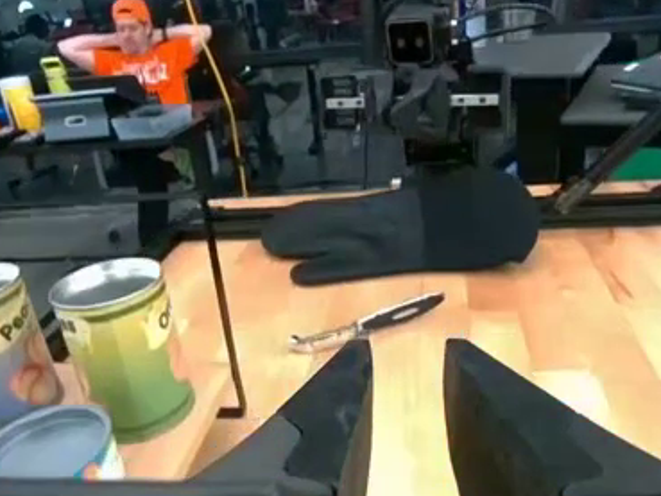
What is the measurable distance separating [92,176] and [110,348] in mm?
3726

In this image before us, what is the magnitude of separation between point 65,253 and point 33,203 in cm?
71.1

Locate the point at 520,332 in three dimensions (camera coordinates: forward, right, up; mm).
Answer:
(519, 173, -77)

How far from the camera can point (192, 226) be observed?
831 mm

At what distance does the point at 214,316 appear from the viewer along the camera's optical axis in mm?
611

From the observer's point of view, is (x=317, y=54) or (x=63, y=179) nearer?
(x=317, y=54)

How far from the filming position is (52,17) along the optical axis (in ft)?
12.203

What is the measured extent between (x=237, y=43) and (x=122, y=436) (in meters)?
3.508

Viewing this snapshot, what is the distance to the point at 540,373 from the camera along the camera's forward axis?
0.460 meters

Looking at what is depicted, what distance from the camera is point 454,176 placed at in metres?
0.682

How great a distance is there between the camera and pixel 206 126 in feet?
7.407

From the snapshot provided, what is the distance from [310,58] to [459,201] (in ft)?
10.206

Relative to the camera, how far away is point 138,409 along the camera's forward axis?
0.359 m

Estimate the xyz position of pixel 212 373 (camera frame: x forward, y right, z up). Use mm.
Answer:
(430, -87, -93)

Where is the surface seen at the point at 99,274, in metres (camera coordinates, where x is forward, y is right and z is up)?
(0.369, -0.145, -0.017)

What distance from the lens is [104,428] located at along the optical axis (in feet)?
0.964

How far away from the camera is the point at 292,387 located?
48.2 centimetres

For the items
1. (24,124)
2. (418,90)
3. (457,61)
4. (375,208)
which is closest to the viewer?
(418,90)

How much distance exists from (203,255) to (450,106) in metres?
0.383

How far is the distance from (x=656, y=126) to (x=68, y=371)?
66.1cm

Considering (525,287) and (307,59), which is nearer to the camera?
(525,287)

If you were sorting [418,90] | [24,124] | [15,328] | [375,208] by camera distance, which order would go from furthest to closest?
[24,124] > [375,208] > [418,90] > [15,328]

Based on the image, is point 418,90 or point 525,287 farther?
point 525,287
